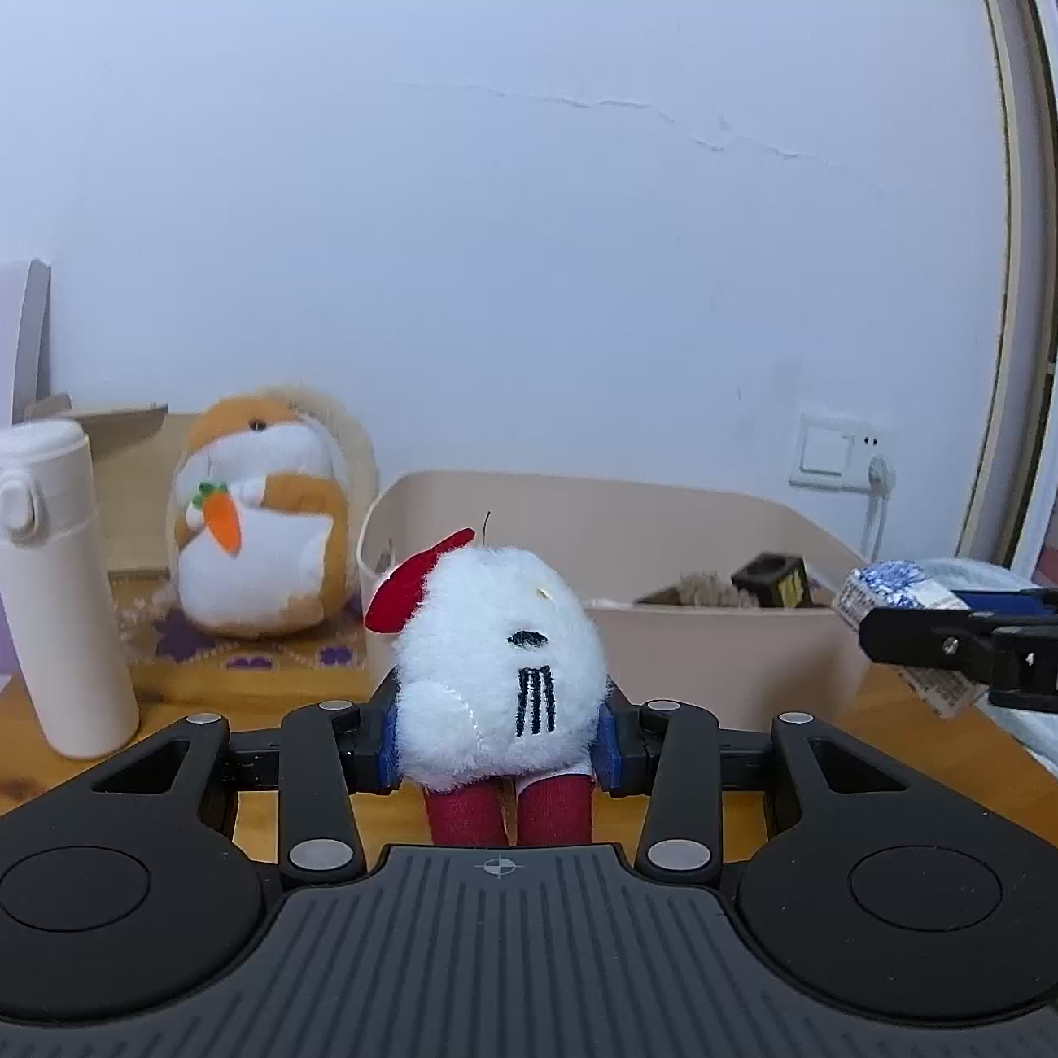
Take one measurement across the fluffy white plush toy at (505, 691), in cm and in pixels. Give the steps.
Physical span: about 4.5 cm
Endpoints: (395, 717), (606, 669)
Span in the image = sqrt((606 - 395)^2 + (717 - 669)^2) = 216 px
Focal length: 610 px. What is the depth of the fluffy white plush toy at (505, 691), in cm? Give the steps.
Distance = focal length * physical span / span in the image = 610 * 4.5 / 216 = 12.7 cm
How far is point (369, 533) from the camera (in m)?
0.33
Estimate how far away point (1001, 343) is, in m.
0.65
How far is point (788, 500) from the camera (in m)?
0.66
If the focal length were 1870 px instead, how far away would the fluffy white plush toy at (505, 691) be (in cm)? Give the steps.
Distance = focal length * physical span / span in the image = 1870 * 4.5 / 216 = 39.0 cm
